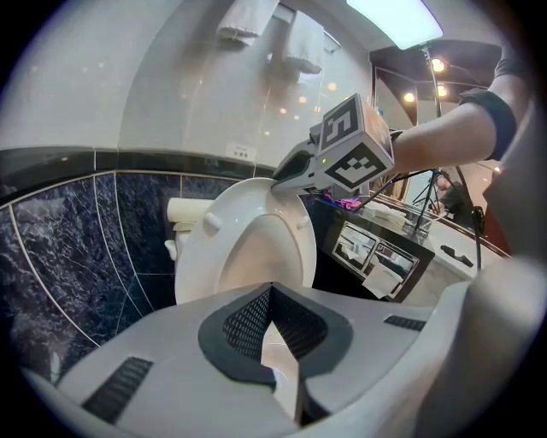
Query: Tell me the distance between the camera and the surface at 165,277.
Result: about 42.8 centimeters
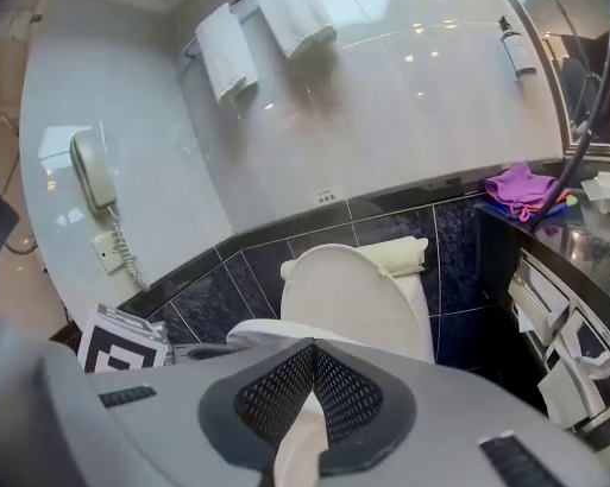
Query: Tell me the distance between the camera and the surface at 354,99.
Result: about 37.9 centimeters
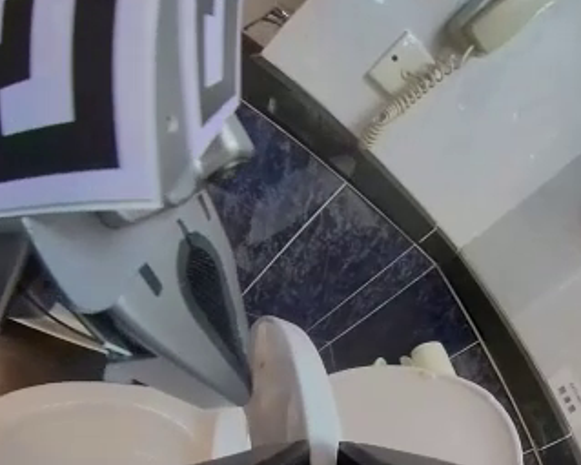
Query: Tell me the distance between the camera and the surface at 443,327.
Result: about 52.7 centimeters
